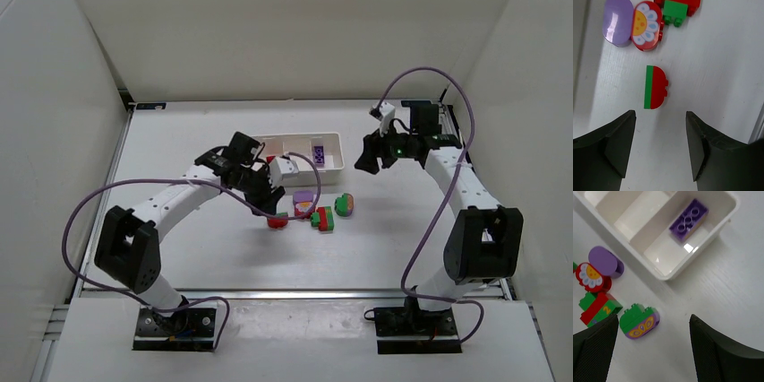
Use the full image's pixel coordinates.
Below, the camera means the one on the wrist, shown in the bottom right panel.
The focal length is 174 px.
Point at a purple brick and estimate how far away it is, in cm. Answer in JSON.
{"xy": [688, 218], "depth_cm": 28.8}
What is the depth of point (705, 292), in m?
0.300
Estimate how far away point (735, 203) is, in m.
0.214
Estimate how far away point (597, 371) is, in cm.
10.3
